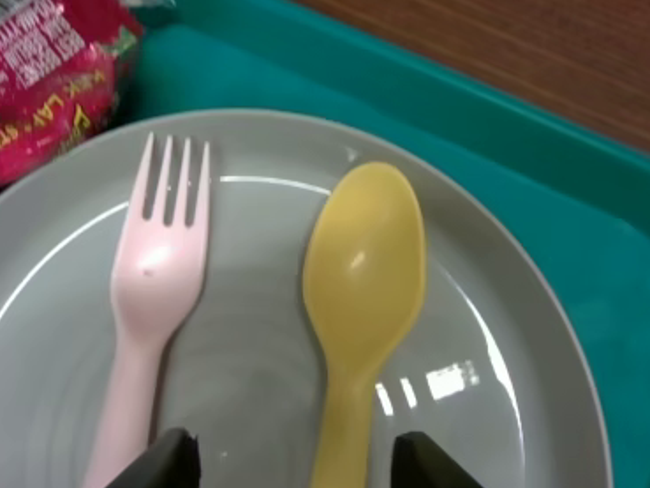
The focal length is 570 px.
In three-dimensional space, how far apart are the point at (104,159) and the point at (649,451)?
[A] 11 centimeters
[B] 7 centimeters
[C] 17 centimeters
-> C
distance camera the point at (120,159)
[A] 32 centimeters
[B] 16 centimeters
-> B
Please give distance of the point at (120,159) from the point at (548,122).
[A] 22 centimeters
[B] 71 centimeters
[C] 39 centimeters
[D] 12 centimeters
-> D
